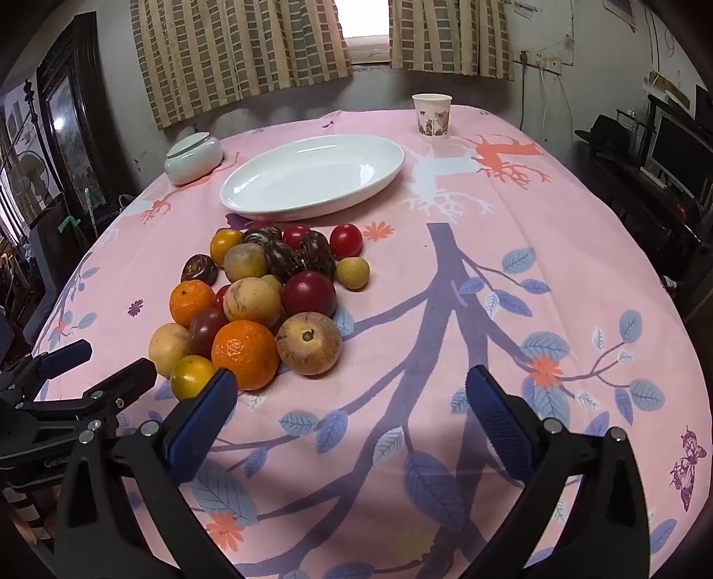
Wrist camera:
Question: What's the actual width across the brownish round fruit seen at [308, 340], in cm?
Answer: 4.1 cm

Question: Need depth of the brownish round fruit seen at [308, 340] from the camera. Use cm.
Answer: 16.5 cm

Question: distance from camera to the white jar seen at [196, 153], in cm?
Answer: 44.7 cm

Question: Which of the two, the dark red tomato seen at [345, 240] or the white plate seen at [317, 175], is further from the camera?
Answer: the white plate

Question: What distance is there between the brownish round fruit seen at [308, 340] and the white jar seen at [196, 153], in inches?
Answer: 20.2 in

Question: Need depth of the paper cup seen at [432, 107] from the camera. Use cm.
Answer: 38.0 cm

